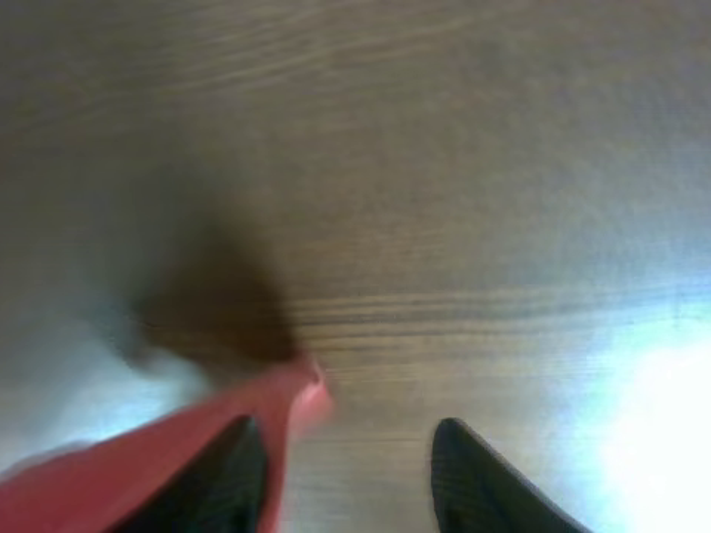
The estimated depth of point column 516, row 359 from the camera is 296 millimetres.
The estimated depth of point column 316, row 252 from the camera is 305 millimetres.
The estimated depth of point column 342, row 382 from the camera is 324 millimetres.
